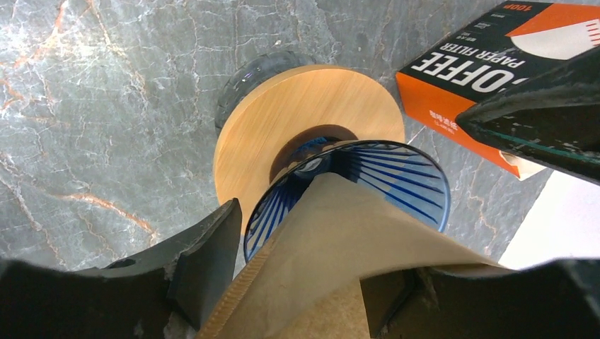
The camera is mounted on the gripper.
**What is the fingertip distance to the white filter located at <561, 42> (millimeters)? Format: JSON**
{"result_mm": 236}

